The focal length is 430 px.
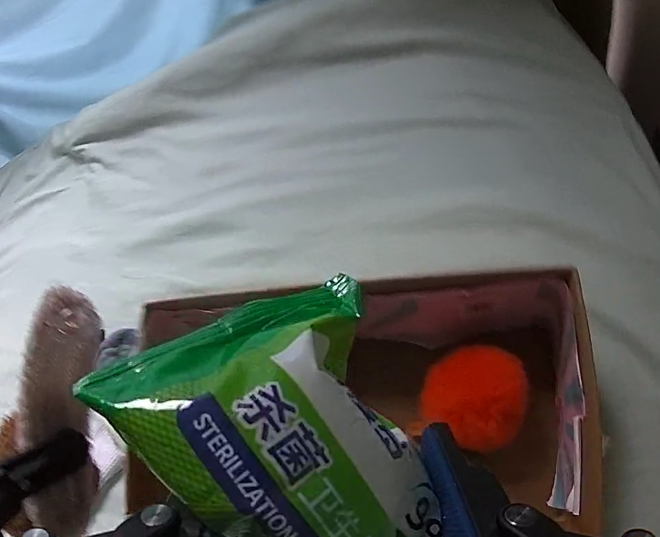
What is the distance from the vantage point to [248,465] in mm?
71

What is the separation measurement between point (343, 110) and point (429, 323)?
0.925ft

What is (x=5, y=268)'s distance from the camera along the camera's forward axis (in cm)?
61.0

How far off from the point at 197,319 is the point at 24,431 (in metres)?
0.182

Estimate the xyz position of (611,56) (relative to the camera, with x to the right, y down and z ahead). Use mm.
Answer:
(491, -398, 567)

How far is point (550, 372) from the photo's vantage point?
263mm

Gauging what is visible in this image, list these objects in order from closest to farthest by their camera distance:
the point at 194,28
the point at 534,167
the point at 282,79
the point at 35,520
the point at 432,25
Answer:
the point at 35,520
the point at 534,167
the point at 432,25
the point at 282,79
the point at 194,28

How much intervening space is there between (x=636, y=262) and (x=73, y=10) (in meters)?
1.090

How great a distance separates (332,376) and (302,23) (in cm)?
54.6

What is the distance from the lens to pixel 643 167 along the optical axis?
0.303m

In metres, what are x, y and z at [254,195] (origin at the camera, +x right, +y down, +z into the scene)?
(-0.079, -0.078, 0.442)

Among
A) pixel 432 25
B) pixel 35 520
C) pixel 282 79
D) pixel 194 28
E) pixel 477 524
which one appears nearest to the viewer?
pixel 477 524

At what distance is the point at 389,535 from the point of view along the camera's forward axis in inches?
3.00

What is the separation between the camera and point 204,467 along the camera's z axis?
71 mm

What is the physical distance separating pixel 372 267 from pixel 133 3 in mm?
837

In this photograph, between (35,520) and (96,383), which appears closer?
(96,383)

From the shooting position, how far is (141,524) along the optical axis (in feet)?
0.226

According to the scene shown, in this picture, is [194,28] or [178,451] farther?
[194,28]

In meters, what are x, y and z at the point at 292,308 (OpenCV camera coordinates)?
(-0.009, 0.009, 0.099)

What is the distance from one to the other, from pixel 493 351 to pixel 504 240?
0.403ft

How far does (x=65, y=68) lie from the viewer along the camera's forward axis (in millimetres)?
831

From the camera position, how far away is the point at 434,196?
36.7cm

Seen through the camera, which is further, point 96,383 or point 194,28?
point 194,28
